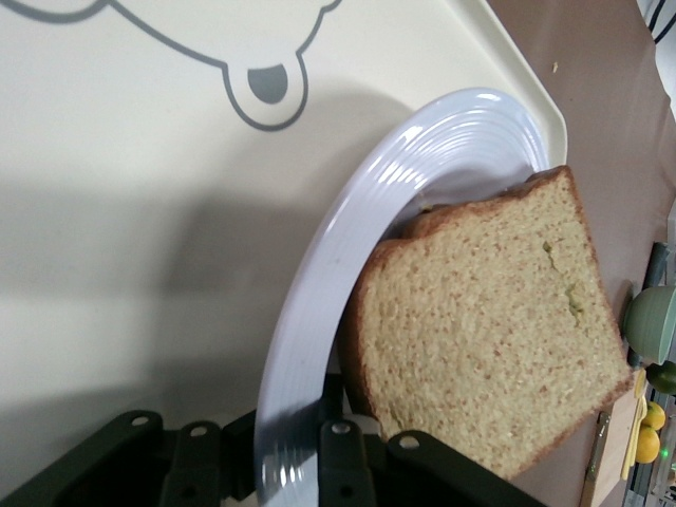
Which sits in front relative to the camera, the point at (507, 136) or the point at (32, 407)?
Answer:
point at (32, 407)
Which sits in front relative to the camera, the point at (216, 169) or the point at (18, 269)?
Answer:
point at (18, 269)
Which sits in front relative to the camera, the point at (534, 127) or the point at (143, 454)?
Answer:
point at (143, 454)
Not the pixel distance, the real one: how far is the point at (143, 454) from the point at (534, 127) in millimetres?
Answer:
196
